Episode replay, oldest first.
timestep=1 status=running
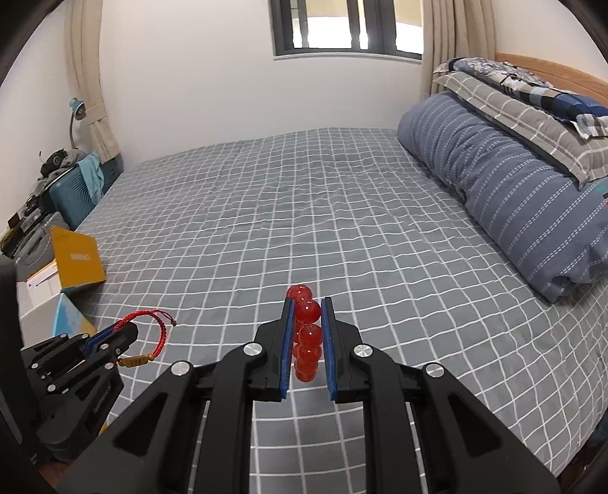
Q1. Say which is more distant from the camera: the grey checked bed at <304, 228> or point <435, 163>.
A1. point <435, 163>

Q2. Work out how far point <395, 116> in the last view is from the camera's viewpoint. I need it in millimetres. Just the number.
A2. 946

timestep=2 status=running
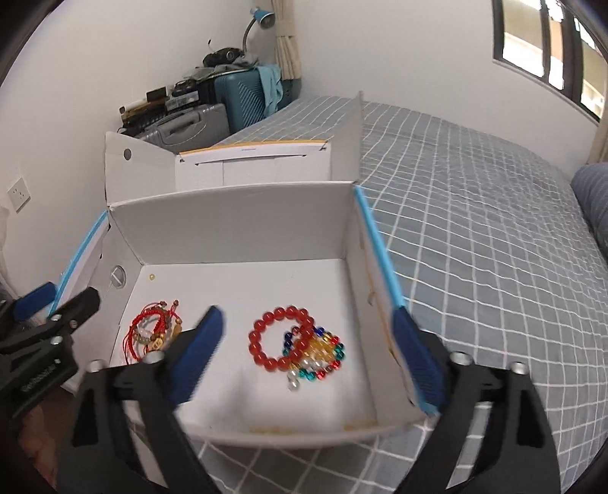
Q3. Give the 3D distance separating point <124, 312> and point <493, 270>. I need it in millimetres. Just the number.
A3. 578

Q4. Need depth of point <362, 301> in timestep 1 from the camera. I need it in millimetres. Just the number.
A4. 352

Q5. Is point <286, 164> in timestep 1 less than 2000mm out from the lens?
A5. Yes.

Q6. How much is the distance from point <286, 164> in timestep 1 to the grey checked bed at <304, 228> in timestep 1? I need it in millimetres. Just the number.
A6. 389

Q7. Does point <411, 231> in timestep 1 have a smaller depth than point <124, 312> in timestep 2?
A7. No.

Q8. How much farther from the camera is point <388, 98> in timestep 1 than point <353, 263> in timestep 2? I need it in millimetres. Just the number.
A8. 621

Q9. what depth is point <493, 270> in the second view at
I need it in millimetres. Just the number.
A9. 302

